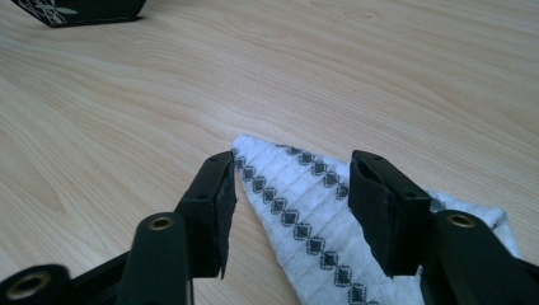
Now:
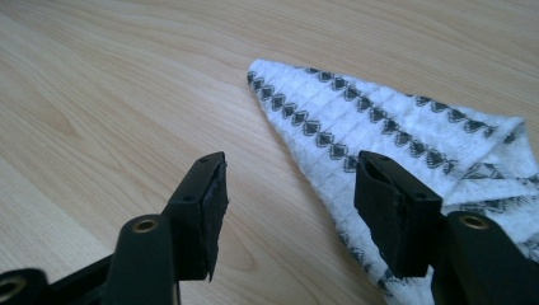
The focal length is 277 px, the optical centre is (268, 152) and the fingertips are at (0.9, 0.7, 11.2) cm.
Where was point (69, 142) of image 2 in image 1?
[56, 220]
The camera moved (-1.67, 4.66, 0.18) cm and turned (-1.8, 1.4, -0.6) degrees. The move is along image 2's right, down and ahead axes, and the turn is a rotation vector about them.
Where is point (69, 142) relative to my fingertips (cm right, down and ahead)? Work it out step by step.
Match in image 1: (56, 220)
Lens distortion: small
With the camera's turn undone = (56, 220) rotated by (1.8, -1.4, 0.6) degrees = (46, 210)
Shift in y = 210 − 142 = 68 px
Pixels from centre = 210 − 152 = 58 px
Depth = (focal length × move down − pixels from centre × move ahead) ÷ shift = (277 × 4.66 − 58 × 0.18) ÷ 68 = (1290.82 − 10.44) ÷ 68 = 1280.38 ÷ 68 = 18.8 cm
Right of the camera ≈ -13.7 cm
Down from the camera ≈ -0.7 cm
Offset = (right, down, depth) − fingertips = (-13.7, -0.7, 18.8) − (0.9, 0.7, 11.2) = (-14.6, -1.4, 7.6) cm
Between the fingers? no
